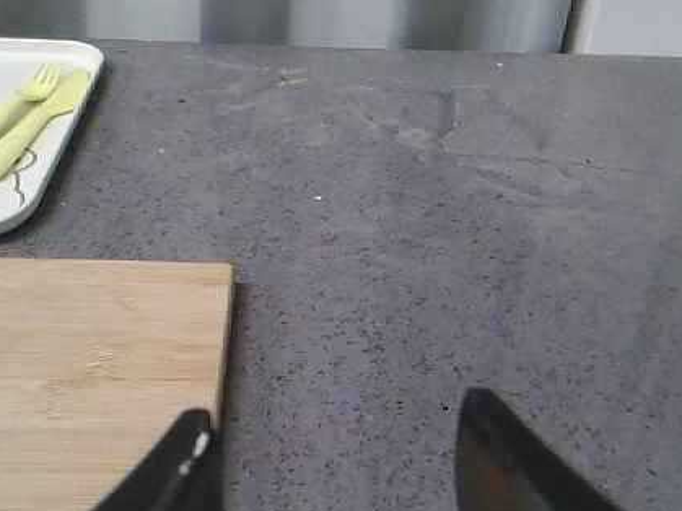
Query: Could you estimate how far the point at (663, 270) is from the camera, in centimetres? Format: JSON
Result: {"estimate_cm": 45.6}
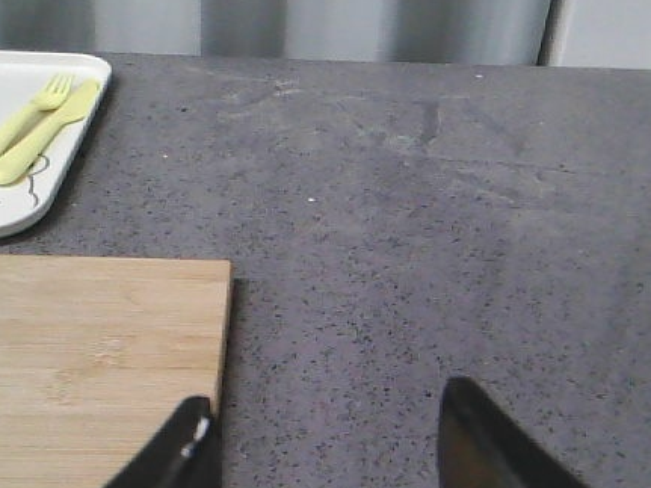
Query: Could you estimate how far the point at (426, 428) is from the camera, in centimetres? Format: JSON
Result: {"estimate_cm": 34.5}
